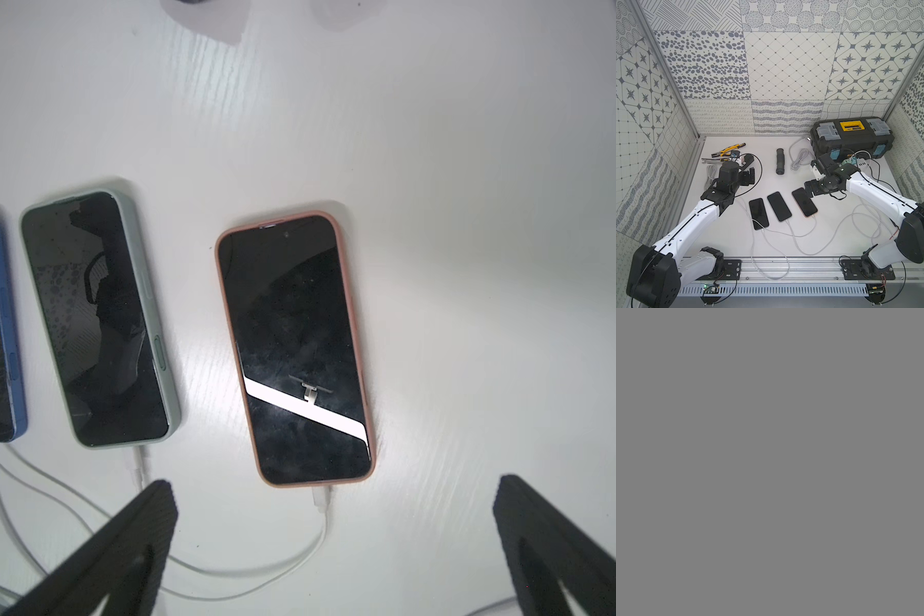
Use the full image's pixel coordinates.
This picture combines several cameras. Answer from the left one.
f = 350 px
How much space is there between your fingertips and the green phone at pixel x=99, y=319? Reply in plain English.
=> From the fingertips, the distance to the green phone at pixel x=99, y=319 comes to 194 millimeters.
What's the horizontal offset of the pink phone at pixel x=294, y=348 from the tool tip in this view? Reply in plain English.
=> The lateral shift required before the jaws line up with the pink phone at pixel x=294, y=348 is 23 millimeters left.
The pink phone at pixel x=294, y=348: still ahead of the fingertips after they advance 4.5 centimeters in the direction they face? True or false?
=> true
